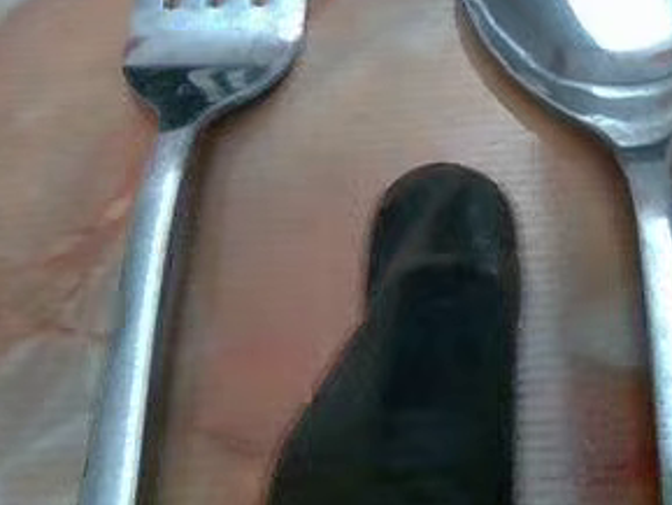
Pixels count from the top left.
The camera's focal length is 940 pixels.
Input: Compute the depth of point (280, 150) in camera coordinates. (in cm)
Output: 12.0 cm.
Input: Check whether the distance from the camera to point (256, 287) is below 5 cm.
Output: No.
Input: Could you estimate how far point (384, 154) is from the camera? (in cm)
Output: 11.7 cm.
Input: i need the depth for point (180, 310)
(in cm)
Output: 11.2 cm.
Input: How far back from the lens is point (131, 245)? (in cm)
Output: 11.2 cm.
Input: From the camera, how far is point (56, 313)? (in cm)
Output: 11.6 cm.
